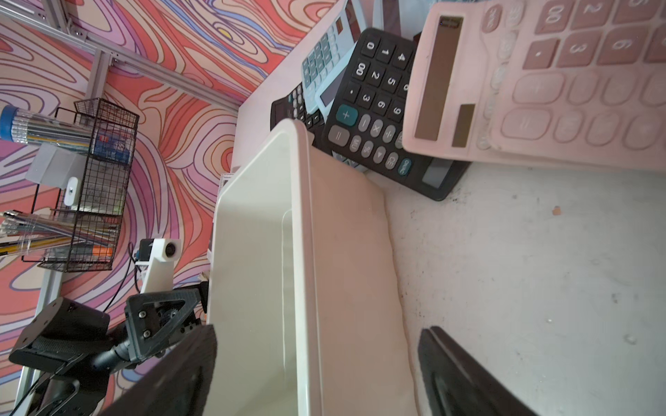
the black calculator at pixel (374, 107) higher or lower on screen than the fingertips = higher
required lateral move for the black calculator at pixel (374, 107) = right
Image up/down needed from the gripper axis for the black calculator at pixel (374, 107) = up
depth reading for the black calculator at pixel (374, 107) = 24 centimetres
